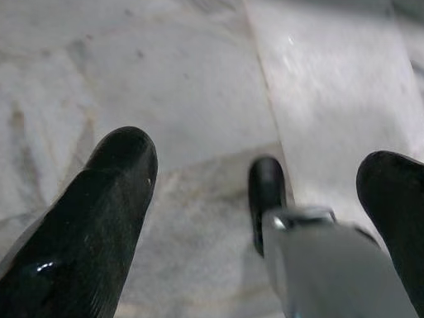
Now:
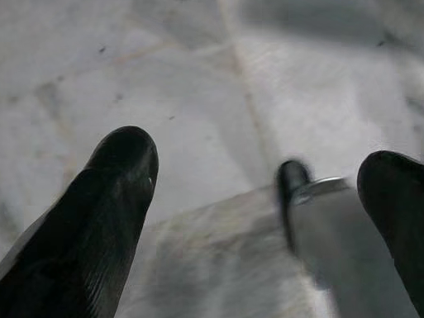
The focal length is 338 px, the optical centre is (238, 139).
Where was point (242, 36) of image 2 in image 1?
[256, 4]
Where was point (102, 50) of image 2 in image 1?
[127, 13]
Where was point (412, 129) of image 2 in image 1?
[419, 94]
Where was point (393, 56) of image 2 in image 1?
[400, 26]
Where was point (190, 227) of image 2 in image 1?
[197, 179]
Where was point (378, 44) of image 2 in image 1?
[385, 15]
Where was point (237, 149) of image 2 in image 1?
[246, 107]
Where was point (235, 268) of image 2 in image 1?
[239, 223]
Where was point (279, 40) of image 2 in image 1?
[290, 8]
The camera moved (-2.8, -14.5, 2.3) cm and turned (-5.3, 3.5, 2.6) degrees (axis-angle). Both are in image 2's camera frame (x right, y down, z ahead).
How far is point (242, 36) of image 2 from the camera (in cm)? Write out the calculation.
Same point in image 1: (256, 4)
Lens distortion: small
Corrected for the turn = (256, 4) rotated by (5.3, -3.5, -2.6) degrees = (229, -34)
Disparity in y = -34 - 36 = -70 px
Pixels from centre = -34 - 139 = -173 px
Depth = (focal length · move down - pixels from centre · move ahead) / disparity = (338 · (-14.5) - (-173) · 2.3) / (-70) = (-4901 - (-397.9)) / (-70) = -4503.1 / (-70) = 64.3 cm
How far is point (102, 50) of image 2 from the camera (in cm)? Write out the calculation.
Same point in image 1: (127, 13)
Lens distortion: small
Corrected for the turn = (127, 13) rotated by (5.3, -3.5, -2.6) degrees = (92, -21)
Disparity in y = -21 - 50 = -71 px
Pixels from centre = -21 - 139 = -160 px
Depth = (focal length · move down - pixels from centre · move ahead) / disparity = (338 · (-14.5) - (-160) · 2.3) / (-71) = (-4901 - (-368)) / (-71) = -4533 / (-71) = 63.8 cm
